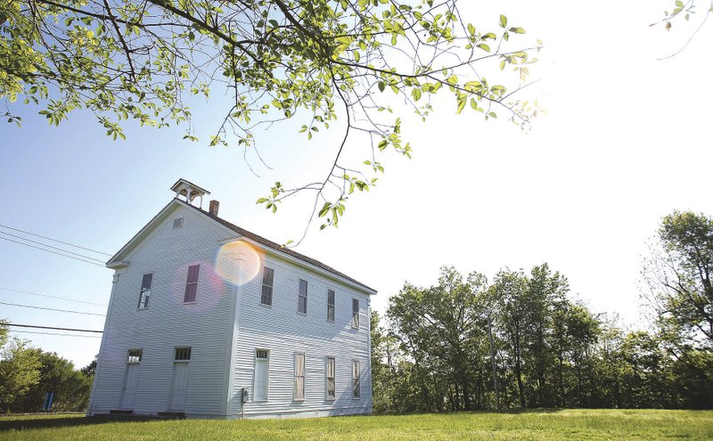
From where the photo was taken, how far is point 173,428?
365 inches

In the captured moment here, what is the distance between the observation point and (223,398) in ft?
42.8

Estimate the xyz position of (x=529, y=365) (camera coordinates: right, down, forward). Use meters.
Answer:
(12.83, 10.75, 28.19)

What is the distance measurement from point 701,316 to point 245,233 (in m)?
28.9

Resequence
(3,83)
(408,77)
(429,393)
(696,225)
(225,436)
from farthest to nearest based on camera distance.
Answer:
1. (429,393)
2. (696,225)
3. (225,436)
4. (3,83)
5. (408,77)

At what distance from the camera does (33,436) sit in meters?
8.02

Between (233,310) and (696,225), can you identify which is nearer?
(233,310)

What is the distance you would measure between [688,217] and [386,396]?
97.3 feet

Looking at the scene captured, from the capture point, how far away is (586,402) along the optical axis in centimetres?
2662

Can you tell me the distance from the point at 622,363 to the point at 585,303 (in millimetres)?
4860

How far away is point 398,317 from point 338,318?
1319 cm

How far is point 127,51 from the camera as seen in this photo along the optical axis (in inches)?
201

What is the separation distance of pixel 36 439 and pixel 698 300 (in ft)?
111

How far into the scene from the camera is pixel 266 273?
16.3 m

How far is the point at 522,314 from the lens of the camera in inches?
1139

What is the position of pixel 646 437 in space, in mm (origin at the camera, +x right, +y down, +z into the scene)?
(5350, 4011, 7023)

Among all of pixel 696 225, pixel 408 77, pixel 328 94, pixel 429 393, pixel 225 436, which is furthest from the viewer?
pixel 429 393

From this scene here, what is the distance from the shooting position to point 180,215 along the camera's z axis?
17531mm

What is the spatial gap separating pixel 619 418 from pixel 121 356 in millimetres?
18726

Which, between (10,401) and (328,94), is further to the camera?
(10,401)

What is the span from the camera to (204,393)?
13516 millimetres

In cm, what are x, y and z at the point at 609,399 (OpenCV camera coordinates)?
(1724, 1222, 2598)

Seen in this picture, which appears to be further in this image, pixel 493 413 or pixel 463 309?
pixel 463 309
